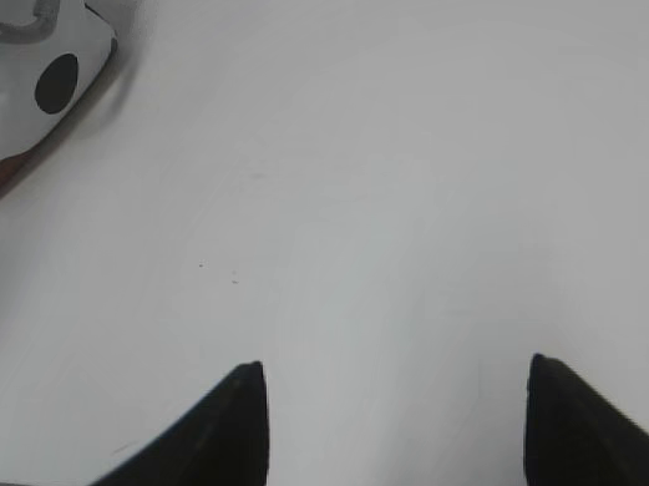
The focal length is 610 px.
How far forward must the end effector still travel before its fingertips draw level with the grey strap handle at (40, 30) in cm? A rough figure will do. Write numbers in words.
thirty-five centimetres
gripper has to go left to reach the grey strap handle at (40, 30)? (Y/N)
Y
